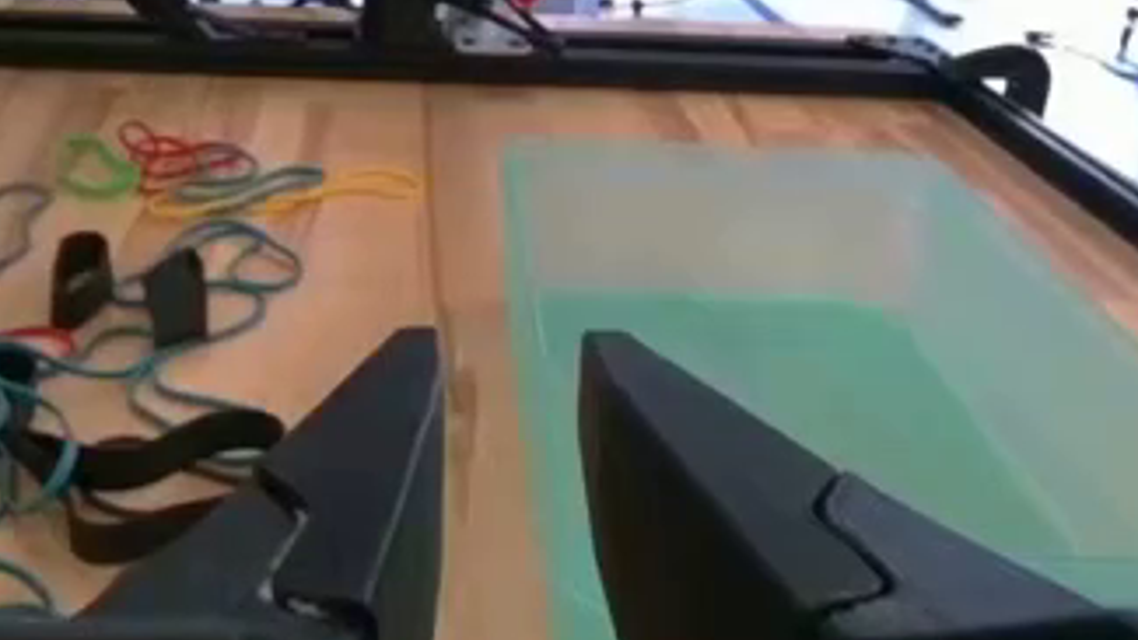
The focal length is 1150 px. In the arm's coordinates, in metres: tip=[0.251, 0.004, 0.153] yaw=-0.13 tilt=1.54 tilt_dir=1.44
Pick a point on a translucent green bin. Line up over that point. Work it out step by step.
Translucent green bin: at (821, 274)
Going straight down, the gripper lands: below the picture
Offset right in the picture ≈ 0.161 m
Offset up in the picture ≈ 0.353 m
Picture right, in the arm's axes = (cos(yaw), sin(yaw)) = (cos(-0.13), sin(-0.13)) = (0.992, -0.130)
Picture up, in the arm's axes = (-sin(yaw), cos(yaw)) = (0.130, 0.992)
Move = offset right × picture right + offset up × picture up = 0.161 × (0.992, -0.130) + 0.353 × (0.130, 0.992) = (0.206, 0.329) m
Target = tip + move = (0.251, 0.004) + (0.206, 0.329) = (0.457, 0.333) m
Length of the move = √(0.206² + 0.329²) = 0.388 m
Lined up before moving (within 0.02 m)? 0.388 ≥ 0.02, so no
